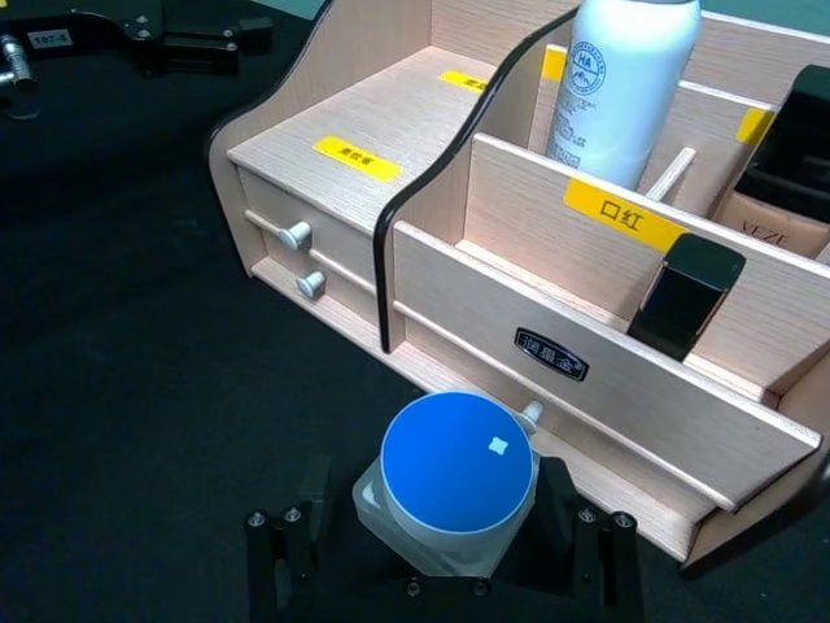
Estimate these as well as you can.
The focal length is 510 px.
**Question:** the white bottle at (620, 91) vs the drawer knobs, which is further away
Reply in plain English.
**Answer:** The drawer knobs is the farther one.

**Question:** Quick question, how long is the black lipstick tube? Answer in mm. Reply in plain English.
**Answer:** around 37 millimetres

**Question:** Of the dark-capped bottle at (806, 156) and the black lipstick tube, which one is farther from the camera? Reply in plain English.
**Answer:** Probably the dark-capped bottle.

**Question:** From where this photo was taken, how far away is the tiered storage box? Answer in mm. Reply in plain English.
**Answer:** That's 275 millimetres.

